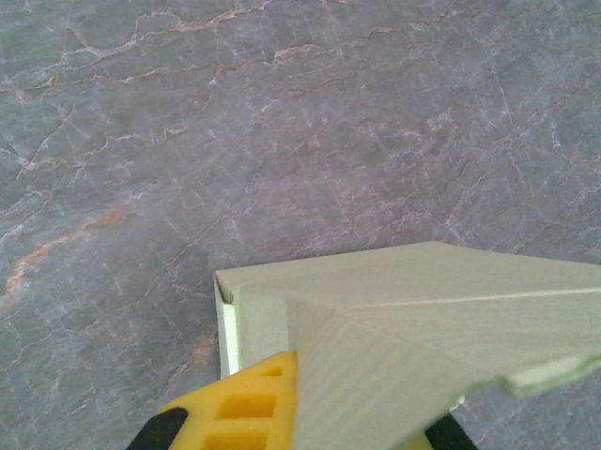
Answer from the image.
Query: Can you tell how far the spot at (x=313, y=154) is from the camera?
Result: ~26.6 cm.
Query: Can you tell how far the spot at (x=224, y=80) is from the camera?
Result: ~25.2 cm.
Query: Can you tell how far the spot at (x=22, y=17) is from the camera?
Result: ~22.0 cm.
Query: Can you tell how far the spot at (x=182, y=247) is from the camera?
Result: ~23.4 cm.
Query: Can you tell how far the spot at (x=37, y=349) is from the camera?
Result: ~20.7 cm.
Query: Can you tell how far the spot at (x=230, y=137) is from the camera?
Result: ~25.0 cm.
